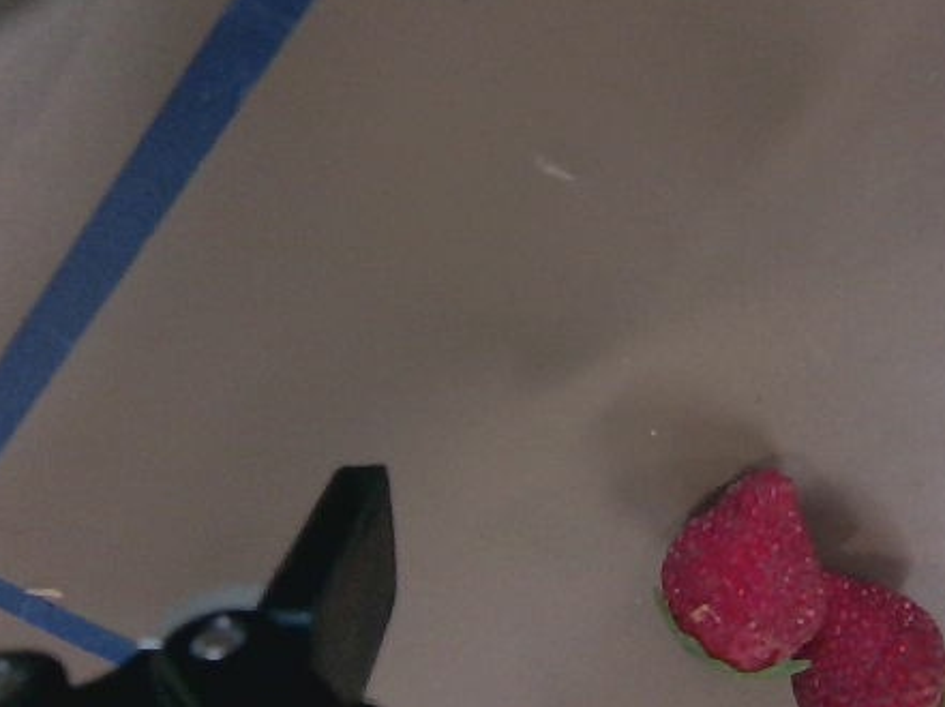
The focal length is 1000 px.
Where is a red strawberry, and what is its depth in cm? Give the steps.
Location: (740, 568)
Opposite edges: (716, 499), (768, 667)
Span in pixels = √((768 - 716)² + (667 - 499)²) = 176 px
Actual span ≈ 3.1 cm
Depth = focal length × actual span / span in pixels = 1000 × 3.1 / 176 = 17.6 cm
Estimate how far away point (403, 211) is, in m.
0.169
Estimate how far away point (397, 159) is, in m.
0.164
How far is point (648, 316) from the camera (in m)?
0.178
